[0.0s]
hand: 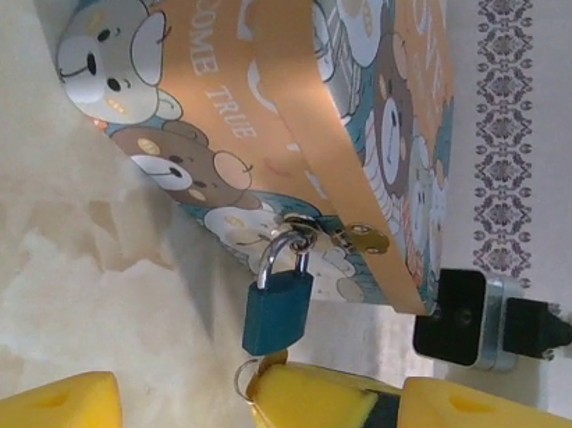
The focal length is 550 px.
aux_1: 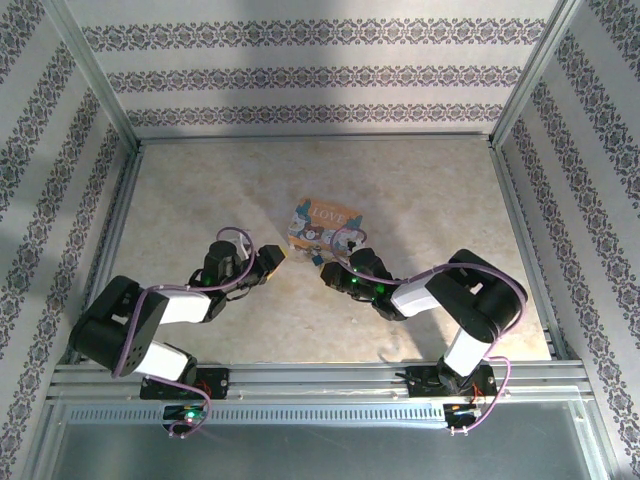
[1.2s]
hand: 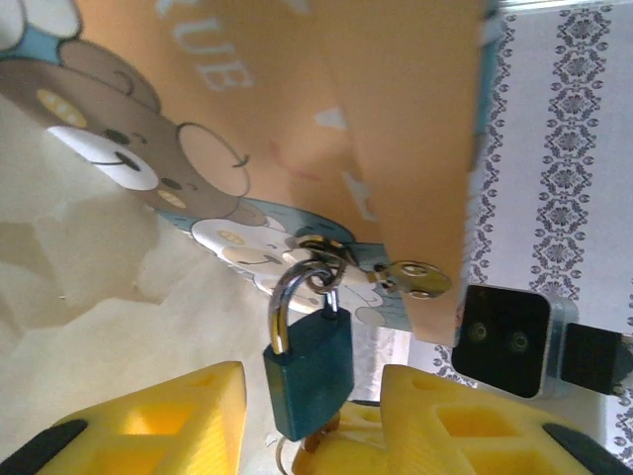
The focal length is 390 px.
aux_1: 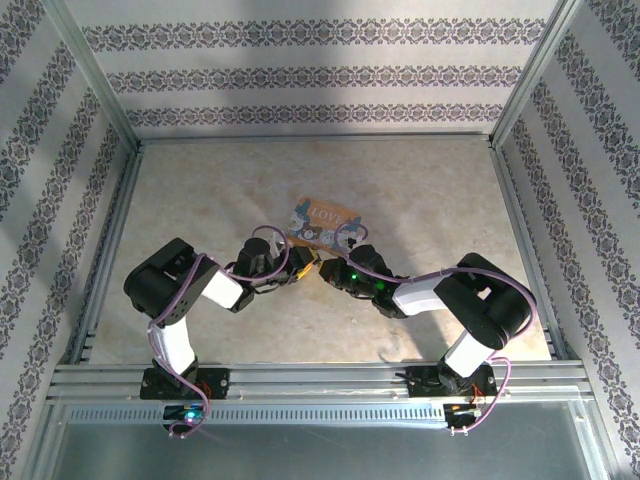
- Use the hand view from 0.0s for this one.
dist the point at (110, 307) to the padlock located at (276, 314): 5.4 centimeters
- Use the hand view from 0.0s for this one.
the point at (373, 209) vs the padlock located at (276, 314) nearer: The point at (373, 209)
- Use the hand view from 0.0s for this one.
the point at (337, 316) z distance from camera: 35.1 centimeters
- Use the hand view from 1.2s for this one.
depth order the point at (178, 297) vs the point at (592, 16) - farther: The point at (592, 16)
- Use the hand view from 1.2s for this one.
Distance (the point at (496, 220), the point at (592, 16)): 34.9 centimeters
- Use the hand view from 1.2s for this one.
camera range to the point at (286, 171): 6.4 centimeters
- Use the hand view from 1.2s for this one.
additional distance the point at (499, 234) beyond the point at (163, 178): 56.8 centimeters
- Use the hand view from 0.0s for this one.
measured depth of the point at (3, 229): 12.5 centimeters
